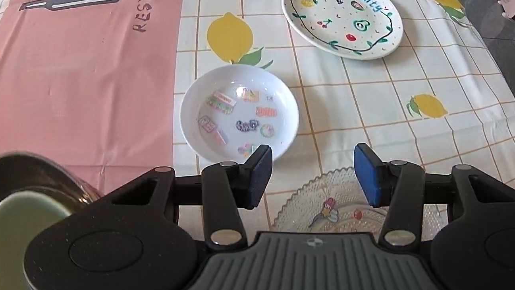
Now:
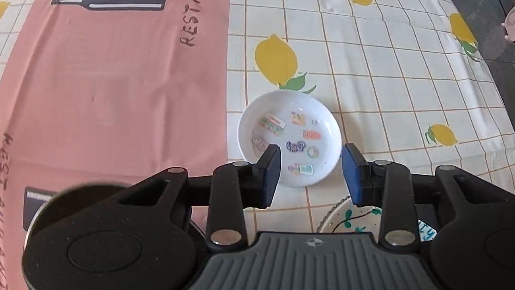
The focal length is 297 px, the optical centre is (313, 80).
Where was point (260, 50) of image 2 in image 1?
[213, 28]
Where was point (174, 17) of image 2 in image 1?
[128, 6]
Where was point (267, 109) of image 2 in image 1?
[216, 87]
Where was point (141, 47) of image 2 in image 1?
[95, 39]
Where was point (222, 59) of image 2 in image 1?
[172, 41]
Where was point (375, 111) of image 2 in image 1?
[344, 84]
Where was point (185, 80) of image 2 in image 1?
[134, 65]
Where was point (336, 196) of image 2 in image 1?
[298, 181]
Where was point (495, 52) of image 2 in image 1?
[494, 30]
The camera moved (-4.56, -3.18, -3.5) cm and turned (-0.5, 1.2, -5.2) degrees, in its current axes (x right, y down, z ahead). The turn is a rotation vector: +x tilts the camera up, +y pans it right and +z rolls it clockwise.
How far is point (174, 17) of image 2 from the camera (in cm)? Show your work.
Same point in image 1: (128, 6)
Lens distortion: too large to triangulate
Depth by eye ≈ 31.4 cm
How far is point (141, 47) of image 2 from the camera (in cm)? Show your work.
Same point in image 1: (95, 39)
Lens distortion: too large to triangulate
Depth by eye ≈ 28.0 cm
